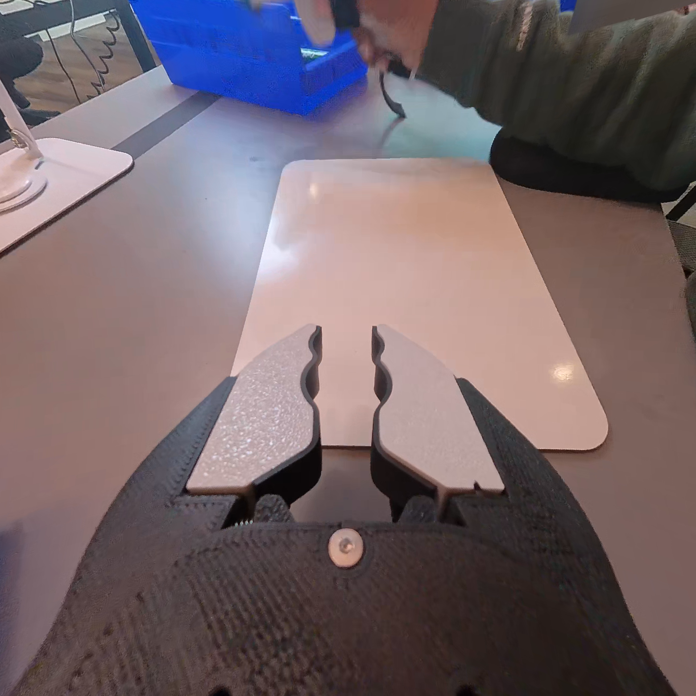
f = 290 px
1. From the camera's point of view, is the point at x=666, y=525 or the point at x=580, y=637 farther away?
The point at x=666, y=525.
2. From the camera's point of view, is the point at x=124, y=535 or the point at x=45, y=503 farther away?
The point at x=45, y=503.
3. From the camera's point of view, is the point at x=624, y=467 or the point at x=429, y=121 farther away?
The point at x=429, y=121.
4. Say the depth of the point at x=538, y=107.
0.275 m.
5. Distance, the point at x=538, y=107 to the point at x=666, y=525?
0.341 m.
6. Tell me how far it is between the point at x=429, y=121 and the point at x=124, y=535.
0.500 m.
